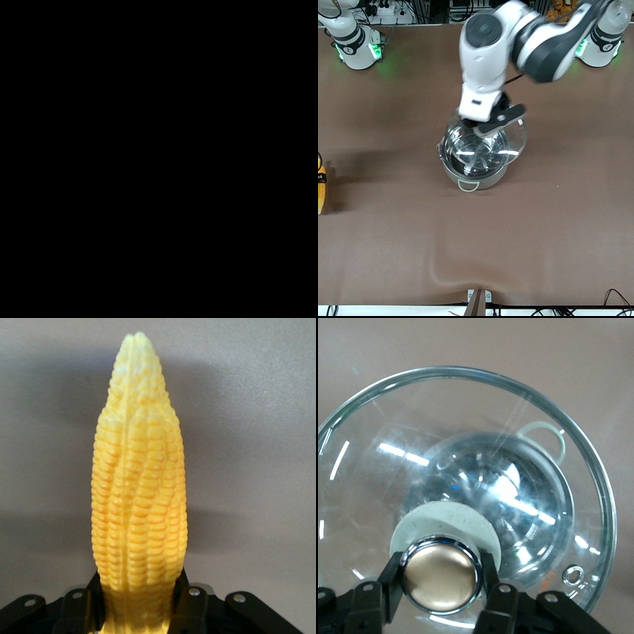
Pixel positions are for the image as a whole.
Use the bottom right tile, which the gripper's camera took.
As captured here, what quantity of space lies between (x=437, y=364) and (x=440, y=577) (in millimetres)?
397

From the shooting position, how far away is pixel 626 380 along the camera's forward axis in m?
0.460

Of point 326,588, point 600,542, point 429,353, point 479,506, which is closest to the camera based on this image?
point 326,588

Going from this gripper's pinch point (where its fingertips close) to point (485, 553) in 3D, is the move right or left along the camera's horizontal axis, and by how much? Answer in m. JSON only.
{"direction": "right", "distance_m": 0.027}

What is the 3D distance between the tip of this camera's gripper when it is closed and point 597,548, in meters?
0.131

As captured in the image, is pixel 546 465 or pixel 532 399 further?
pixel 546 465

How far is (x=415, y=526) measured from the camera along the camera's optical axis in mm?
156

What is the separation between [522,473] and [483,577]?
156mm

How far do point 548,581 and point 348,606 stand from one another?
0.188 m

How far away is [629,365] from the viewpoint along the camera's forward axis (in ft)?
1.501

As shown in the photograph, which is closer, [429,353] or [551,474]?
[551,474]

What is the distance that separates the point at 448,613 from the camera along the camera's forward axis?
136 mm

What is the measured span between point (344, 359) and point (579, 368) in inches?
16.11

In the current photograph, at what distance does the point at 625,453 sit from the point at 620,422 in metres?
0.055

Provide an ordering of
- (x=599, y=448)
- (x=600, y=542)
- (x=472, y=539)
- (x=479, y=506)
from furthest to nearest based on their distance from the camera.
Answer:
1. (x=599, y=448)
2. (x=479, y=506)
3. (x=600, y=542)
4. (x=472, y=539)

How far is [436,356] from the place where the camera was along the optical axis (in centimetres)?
43.9

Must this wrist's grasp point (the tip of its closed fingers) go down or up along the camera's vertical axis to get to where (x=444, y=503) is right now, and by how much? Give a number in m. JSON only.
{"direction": "up", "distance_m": 0.047}

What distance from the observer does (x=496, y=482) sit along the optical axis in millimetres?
279

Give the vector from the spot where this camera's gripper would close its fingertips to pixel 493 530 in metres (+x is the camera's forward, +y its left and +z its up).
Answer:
(0.004, -0.033, 0.028)

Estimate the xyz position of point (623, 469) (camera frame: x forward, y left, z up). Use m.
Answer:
(0.479, -0.266, 0.012)

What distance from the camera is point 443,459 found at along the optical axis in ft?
0.860

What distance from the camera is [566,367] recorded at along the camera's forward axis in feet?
1.484

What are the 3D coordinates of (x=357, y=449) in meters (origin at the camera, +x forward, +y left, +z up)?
(0.230, 0.110, 0.024)

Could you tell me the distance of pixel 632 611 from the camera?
51.3 centimetres

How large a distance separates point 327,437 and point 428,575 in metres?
0.129

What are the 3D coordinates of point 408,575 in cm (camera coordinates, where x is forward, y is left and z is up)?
(13.3, 3.6, -5.3)

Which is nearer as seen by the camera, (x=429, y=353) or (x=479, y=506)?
(x=479, y=506)
